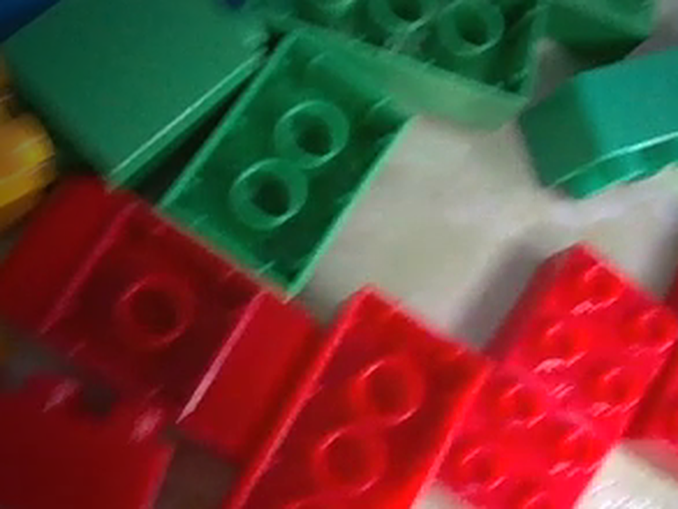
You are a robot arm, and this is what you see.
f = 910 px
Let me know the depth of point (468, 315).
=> 0.213m
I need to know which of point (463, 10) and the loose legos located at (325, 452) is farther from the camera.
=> Point (463, 10)
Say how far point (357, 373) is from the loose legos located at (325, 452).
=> 0.017m
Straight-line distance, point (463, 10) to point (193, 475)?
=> 0.119m
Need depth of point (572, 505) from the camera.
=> 0.187m
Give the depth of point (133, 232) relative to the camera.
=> 0.179m
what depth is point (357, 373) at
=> 0.184m
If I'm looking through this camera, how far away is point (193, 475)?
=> 0.192m
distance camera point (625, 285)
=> 0.201m
